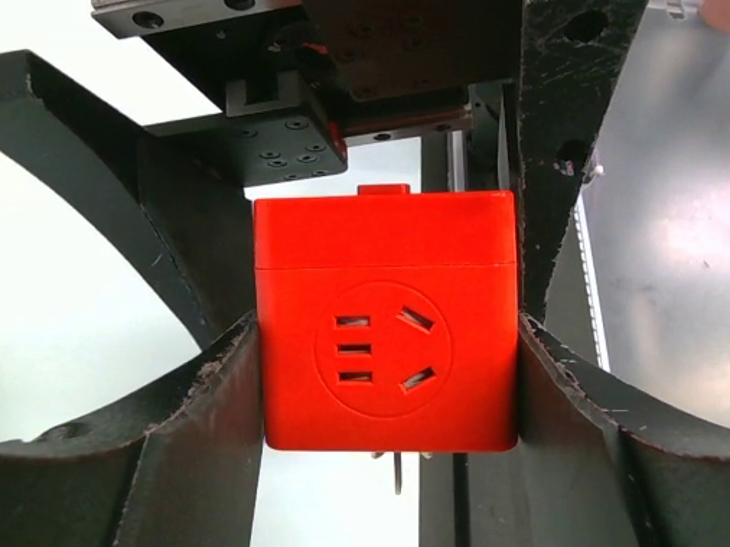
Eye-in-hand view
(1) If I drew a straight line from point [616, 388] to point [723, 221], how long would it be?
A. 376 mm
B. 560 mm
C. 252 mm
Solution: B
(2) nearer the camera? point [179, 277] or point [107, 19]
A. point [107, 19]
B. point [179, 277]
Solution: A
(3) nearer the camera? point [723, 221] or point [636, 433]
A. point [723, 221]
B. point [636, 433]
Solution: B
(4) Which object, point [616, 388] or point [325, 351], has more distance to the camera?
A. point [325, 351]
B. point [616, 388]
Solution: A
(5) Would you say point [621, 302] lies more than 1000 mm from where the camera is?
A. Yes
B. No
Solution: B
